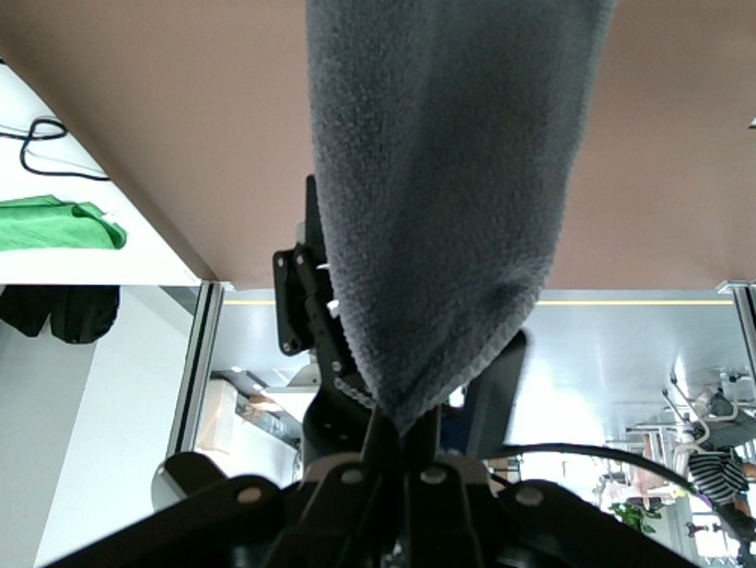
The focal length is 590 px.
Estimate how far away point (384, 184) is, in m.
0.15
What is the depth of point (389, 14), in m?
0.15
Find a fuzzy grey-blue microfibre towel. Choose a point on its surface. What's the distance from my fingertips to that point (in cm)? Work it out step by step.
Where the fingertips would meet: at (411, 431), depth ≈ 16.4 cm
Fuzzy grey-blue microfibre towel: at (457, 24), depth ≈ 16.1 cm
Ahead = object depth − fingertip depth = 16.1 − 16.4 = -0.3 cm
Right of the fingertips ≈ 1.3 cm
Down from the fingertips ≈ -11.3 cm
Distance = √(ahead² + right² + down²) = √((-0.3)² + 1.3² + (-11.3)²) = 11.4 cm
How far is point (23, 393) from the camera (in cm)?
213.3
